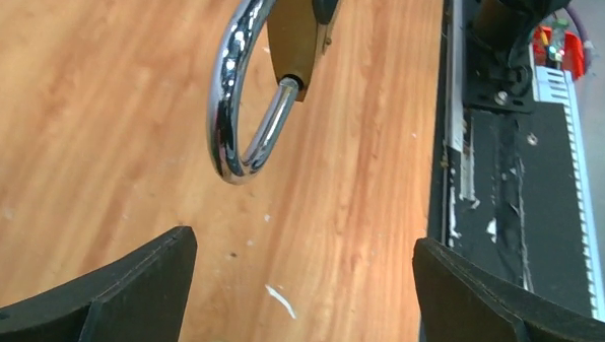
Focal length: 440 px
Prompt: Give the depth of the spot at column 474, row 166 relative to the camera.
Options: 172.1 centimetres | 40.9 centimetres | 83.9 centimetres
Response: 40.9 centimetres

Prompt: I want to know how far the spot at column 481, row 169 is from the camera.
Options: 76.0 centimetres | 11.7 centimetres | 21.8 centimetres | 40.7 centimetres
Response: 40.7 centimetres

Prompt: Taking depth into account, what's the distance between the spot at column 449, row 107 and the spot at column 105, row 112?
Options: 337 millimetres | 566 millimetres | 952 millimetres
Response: 337 millimetres

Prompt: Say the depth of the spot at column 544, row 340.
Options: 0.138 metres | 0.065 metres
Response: 0.065 metres

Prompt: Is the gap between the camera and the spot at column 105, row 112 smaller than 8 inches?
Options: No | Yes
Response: No

